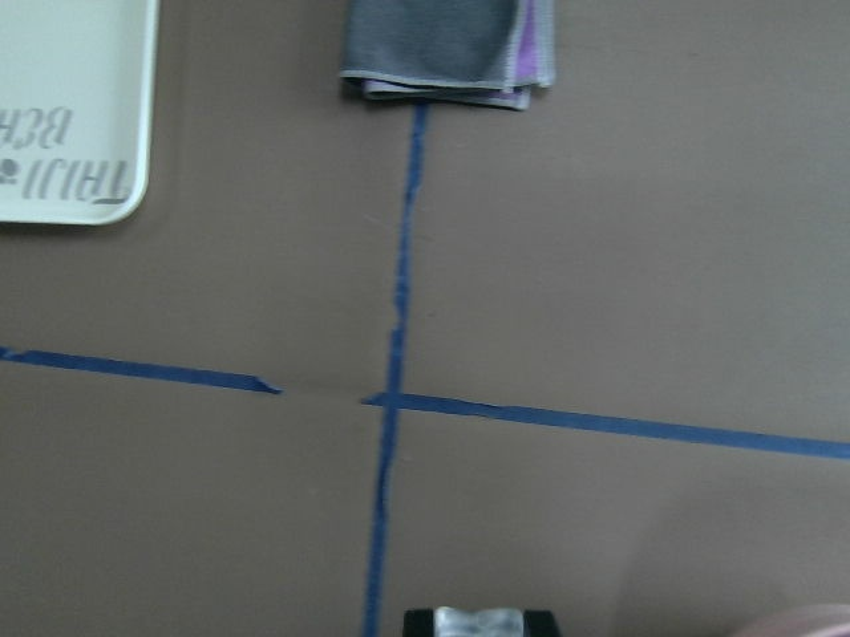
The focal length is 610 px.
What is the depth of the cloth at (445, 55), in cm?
39.7
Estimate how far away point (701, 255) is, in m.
0.386
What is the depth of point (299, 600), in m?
0.394
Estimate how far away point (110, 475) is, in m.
0.412
